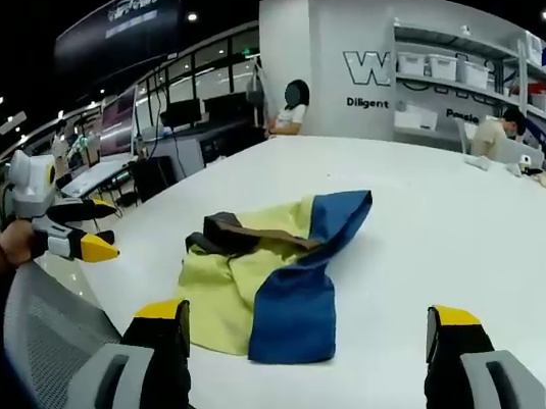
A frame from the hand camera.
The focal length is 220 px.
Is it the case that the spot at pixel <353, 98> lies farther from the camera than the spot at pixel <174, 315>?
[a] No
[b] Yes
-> [b]
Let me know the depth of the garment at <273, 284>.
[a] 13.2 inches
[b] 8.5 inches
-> [b]
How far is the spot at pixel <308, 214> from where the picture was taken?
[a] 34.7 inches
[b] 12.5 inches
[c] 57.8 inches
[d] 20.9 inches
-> [b]
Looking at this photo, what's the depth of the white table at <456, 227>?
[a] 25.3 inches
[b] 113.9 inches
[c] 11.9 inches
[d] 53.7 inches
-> [c]
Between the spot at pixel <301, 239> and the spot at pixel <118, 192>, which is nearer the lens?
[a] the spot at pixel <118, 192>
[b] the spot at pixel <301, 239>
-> [b]
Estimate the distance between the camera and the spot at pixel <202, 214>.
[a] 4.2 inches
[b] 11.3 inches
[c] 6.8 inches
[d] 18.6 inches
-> [d]
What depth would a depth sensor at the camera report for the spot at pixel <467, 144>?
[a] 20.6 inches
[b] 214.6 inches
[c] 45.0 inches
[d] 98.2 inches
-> [c]
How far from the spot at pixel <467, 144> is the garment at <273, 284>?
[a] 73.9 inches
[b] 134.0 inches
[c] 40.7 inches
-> [a]
